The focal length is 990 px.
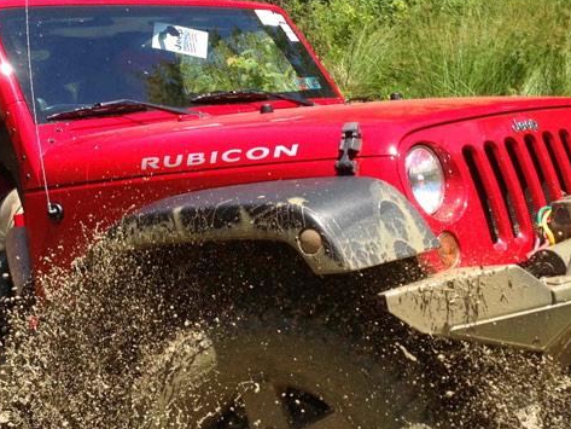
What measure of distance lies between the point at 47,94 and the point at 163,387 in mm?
1167

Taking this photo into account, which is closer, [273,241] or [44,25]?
[273,241]

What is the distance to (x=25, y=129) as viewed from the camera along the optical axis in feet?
10.5

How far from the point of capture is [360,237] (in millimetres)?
2353

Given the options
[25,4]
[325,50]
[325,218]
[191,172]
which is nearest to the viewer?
[325,218]

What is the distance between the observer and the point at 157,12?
3821mm

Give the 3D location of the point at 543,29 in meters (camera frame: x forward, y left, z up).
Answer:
(8.14, -2.18, 1.56)

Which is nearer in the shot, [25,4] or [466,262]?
[466,262]

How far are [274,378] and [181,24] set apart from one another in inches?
69.3

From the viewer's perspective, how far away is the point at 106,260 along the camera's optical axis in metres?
2.82

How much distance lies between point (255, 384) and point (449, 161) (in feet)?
2.65

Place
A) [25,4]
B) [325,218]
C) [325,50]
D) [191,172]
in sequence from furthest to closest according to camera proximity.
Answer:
[325,50] > [25,4] > [191,172] > [325,218]

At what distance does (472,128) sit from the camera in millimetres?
2833

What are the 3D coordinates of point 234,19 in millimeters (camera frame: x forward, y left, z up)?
(4105, 209, 808)

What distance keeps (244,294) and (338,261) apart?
0.46 metres

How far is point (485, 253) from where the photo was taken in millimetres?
2714

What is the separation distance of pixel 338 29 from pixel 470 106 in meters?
7.76

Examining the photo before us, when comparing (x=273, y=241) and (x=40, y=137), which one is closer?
(x=273, y=241)

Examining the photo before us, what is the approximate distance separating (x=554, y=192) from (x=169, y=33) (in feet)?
5.28

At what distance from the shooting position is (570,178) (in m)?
3.18

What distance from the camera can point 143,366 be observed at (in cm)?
278

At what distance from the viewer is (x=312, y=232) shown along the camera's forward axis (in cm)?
237

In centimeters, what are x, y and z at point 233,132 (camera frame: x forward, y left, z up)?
(284, 15, 24)
